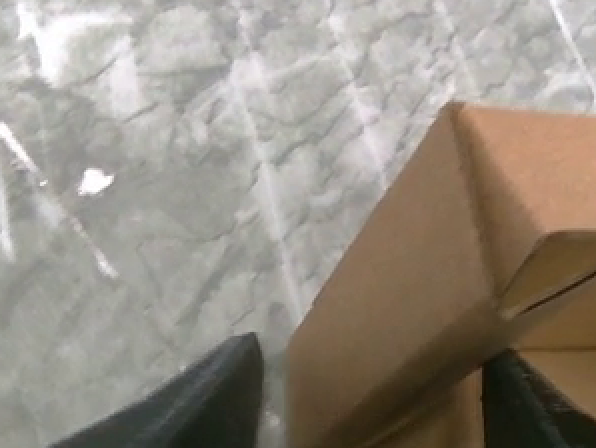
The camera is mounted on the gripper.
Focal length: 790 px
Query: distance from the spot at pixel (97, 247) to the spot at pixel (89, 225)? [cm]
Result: 0.5 cm or so.
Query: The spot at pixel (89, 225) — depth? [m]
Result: It's about 0.164 m away.
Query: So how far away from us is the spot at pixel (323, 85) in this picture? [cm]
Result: Close to 19.4 cm.
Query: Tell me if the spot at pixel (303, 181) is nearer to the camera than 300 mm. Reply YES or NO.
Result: YES
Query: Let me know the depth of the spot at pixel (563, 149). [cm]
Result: The camera is 9.2 cm from the spot at pixel (563, 149).
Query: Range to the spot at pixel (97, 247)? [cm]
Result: Around 16.2 cm.
